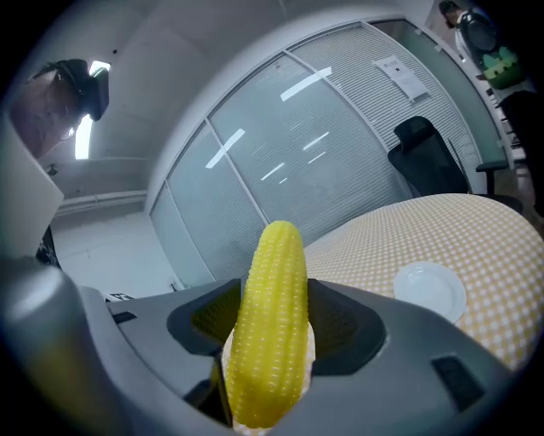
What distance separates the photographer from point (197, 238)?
1460mm

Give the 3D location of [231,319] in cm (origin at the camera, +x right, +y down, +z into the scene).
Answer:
(-2.8, 7.0, 7.3)

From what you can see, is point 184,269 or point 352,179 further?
point 184,269

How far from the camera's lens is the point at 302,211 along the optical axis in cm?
97.8

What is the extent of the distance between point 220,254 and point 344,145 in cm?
154.8

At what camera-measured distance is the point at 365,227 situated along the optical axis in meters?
0.561

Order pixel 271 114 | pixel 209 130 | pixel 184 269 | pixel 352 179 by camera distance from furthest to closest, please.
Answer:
pixel 184 269, pixel 209 130, pixel 271 114, pixel 352 179

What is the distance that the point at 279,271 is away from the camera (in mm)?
88

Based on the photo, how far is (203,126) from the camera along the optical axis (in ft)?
3.782

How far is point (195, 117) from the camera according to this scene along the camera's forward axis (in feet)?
3.859

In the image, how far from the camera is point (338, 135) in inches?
30.58

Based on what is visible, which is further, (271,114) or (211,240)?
(211,240)

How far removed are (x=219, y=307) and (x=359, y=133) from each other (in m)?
1.133

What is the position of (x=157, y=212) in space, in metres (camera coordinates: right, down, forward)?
(-1.935, -0.091, 1.747)

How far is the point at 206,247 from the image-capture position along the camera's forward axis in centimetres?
143.3

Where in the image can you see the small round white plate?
(428,291)

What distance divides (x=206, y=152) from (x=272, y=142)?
74.6cm

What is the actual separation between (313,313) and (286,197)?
956 mm
